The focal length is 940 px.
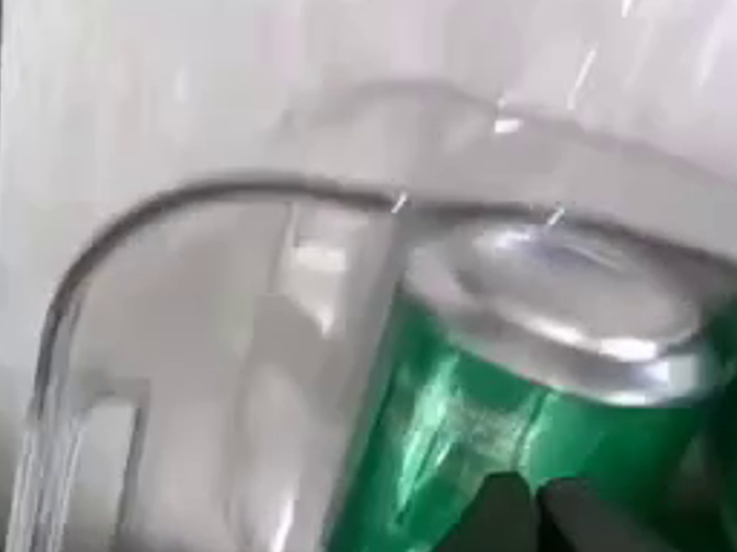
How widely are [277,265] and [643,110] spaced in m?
0.094

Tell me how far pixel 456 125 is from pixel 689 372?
0.252 feet

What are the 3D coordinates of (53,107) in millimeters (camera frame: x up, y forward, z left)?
(38, 226, 72)

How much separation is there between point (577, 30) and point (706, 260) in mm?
61

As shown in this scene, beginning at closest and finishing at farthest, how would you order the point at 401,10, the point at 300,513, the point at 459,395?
the point at 459,395 < the point at 401,10 < the point at 300,513

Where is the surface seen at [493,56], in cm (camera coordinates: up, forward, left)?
(4.8, 20.6, -2.8)

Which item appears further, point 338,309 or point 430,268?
point 338,309

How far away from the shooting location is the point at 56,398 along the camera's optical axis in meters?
0.258

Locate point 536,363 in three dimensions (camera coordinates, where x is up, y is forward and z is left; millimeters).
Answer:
(-16, 166, -30)

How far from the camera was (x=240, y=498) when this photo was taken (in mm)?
262

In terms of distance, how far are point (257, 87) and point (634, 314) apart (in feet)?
0.324

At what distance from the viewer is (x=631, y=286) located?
18.3 centimetres

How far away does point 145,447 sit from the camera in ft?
0.854

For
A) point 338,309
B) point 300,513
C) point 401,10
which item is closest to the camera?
point 401,10

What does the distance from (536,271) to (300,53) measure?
2.95 inches

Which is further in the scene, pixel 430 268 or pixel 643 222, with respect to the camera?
pixel 643 222

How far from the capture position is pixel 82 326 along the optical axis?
248 millimetres

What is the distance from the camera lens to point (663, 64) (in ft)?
0.660

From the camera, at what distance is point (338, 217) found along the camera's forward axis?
0.225m

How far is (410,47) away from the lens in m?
0.208

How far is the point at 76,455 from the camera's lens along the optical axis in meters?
0.265

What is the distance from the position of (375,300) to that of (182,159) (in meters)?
0.056

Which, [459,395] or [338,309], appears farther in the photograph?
[338,309]
